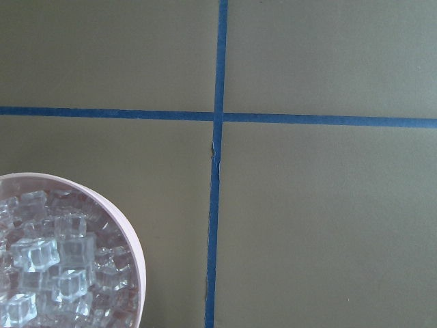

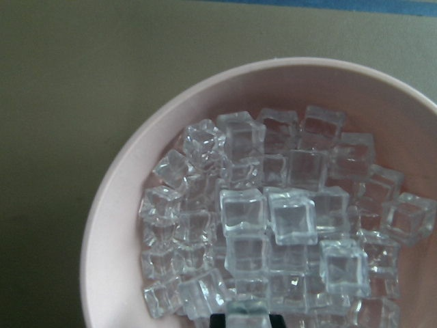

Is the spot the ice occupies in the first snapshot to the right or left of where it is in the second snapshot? Left
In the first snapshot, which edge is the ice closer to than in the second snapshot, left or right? Left
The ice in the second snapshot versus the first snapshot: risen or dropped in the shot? Risen
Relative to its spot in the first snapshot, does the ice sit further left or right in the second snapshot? Right
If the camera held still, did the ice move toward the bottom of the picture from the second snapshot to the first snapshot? Yes
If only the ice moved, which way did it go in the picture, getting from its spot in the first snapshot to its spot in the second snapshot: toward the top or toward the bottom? Toward the top
